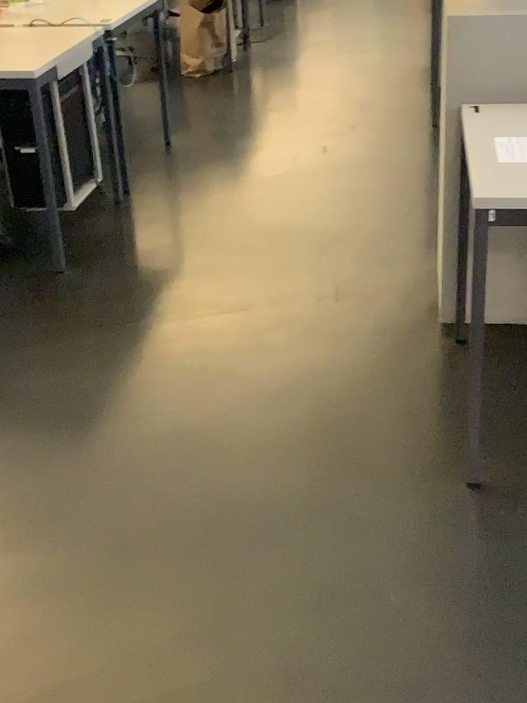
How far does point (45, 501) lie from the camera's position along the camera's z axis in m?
2.58

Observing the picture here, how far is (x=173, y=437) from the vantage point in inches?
111

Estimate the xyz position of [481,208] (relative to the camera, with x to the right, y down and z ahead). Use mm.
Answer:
(470, -307, 2251)

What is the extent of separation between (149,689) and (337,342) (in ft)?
4.78

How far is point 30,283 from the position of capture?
12.4ft

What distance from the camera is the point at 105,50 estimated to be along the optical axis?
14.8 feet

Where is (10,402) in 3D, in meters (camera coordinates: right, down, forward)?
(-0.71, 0.14, 3.02)

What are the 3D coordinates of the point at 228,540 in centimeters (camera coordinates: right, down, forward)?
(-8, 42, 241)

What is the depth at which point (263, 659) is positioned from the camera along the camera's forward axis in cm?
207

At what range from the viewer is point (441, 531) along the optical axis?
94.2 inches

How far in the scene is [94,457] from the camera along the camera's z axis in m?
2.75

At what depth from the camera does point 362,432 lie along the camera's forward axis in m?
2.79

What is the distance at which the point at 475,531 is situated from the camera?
2385mm
